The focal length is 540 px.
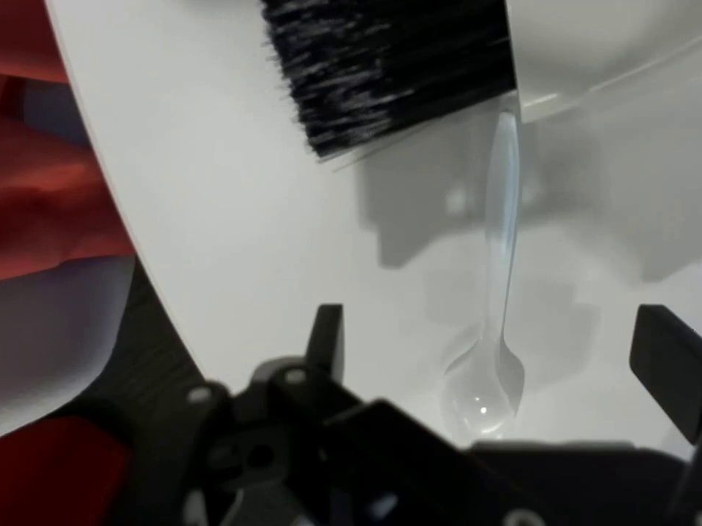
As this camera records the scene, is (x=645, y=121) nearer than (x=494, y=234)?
Yes

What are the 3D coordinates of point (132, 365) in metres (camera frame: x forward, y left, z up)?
(1.155, 0.455, -0.215)

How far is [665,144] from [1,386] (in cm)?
38.9

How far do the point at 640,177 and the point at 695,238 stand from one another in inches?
1.20

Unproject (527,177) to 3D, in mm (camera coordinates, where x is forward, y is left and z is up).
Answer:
(174, -58, 28)

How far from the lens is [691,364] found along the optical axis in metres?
0.12

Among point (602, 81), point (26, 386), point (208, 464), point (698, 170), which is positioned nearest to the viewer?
point (208, 464)

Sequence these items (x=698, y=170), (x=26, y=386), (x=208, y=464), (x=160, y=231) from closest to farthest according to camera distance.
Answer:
(x=208, y=464) → (x=698, y=170) → (x=160, y=231) → (x=26, y=386)

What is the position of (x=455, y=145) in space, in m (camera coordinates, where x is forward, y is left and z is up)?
(0.172, -0.034, 0.038)

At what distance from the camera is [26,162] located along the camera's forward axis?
1.190ft

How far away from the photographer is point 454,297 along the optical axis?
198 mm

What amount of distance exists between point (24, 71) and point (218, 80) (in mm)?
242

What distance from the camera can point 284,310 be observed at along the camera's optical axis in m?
0.21

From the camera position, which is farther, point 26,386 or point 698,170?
point 26,386

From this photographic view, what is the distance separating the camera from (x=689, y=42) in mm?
142

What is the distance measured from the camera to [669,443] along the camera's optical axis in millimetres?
216

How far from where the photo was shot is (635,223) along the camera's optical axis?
0.18 metres

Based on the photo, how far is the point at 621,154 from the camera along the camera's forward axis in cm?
16.7

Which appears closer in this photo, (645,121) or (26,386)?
(645,121)

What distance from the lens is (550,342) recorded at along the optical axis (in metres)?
0.20

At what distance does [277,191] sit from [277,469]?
0.323 ft

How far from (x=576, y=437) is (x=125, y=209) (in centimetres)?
19.9

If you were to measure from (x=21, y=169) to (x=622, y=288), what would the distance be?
1.185 ft
